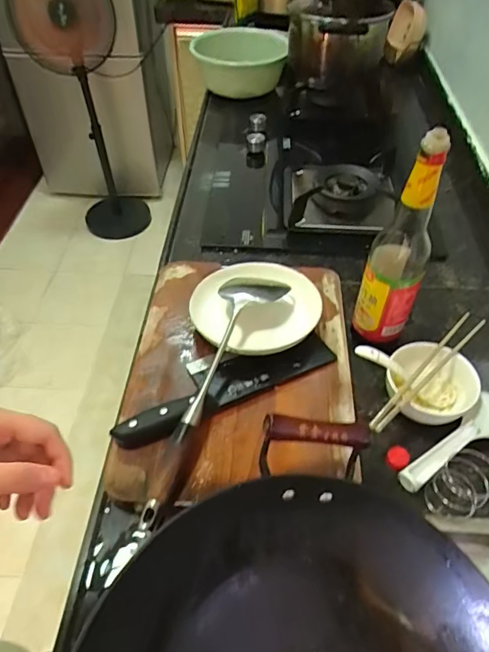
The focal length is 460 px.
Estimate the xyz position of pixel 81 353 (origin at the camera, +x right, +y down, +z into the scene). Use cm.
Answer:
(-56.7, 9.9, 161.7)

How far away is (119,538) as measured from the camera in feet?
1.558

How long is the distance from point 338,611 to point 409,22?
1.455 metres

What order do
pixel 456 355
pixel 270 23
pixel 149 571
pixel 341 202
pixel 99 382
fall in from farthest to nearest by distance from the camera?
1. pixel 99 382
2. pixel 270 23
3. pixel 341 202
4. pixel 456 355
5. pixel 149 571

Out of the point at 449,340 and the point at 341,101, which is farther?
the point at 341,101

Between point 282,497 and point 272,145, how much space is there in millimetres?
1598

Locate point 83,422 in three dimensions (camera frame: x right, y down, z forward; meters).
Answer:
(-0.482, 0.289, 1.375)

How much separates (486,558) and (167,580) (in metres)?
0.341

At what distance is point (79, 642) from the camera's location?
1.261ft

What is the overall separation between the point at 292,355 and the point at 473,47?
3.584 feet

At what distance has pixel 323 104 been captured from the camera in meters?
1.115

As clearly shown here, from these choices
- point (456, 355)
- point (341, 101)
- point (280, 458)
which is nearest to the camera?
point (280, 458)

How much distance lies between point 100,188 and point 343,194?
4.736ft

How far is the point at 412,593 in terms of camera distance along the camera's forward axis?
1.514 ft

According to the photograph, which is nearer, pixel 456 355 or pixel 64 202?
pixel 456 355

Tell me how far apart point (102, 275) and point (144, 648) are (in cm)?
155.4

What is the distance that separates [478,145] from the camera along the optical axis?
0.958 m

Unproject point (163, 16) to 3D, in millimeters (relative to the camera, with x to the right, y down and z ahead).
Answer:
(-260, -996, 1573)

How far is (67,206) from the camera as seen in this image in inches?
79.69

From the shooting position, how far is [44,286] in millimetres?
1775

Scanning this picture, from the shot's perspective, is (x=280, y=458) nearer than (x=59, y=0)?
Yes

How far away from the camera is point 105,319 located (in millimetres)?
1690

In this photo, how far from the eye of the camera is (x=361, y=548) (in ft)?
1.533
